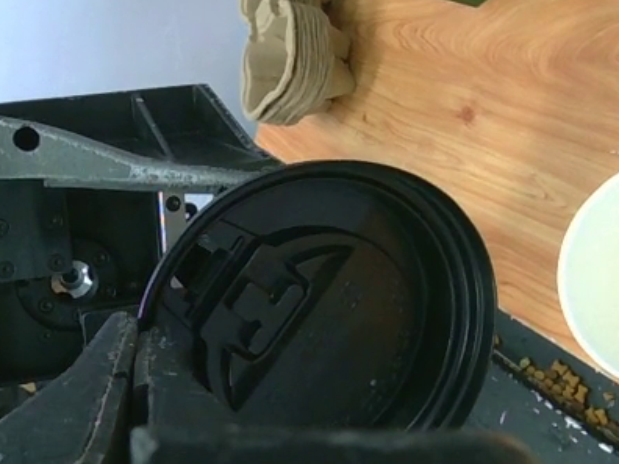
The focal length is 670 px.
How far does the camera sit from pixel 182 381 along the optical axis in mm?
98

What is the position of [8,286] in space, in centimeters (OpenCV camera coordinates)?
(-11.2, 2.0, 23.4)

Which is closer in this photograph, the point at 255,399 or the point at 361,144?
the point at 255,399

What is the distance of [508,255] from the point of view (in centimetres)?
49.0

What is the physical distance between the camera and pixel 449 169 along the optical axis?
0.549 meters

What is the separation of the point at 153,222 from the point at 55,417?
176 mm

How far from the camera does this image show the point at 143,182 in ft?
0.584

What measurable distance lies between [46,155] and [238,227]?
7.3cm

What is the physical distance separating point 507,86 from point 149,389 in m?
0.463

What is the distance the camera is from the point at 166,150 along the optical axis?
189mm

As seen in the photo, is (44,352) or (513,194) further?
(513,194)

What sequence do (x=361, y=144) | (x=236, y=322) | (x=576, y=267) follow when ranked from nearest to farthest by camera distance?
(x=236, y=322) → (x=576, y=267) → (x=361, y=144)

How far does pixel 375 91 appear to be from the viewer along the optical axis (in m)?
0.643

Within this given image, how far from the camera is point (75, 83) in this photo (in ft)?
2.584

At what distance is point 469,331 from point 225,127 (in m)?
0.092

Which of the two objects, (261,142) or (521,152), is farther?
(261,142)

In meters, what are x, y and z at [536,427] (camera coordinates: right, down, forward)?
(0.138, 0.122, 0.454)

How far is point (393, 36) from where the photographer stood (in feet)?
2.061

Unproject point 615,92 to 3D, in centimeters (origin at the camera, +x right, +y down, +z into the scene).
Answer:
(17.4, -8.1, 44.0)

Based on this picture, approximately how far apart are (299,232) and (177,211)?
0.094 metres

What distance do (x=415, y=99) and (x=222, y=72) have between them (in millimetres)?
353

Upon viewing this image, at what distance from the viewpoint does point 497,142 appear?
512 mm

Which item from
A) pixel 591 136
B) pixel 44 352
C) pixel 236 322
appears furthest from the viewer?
pixel 591 136
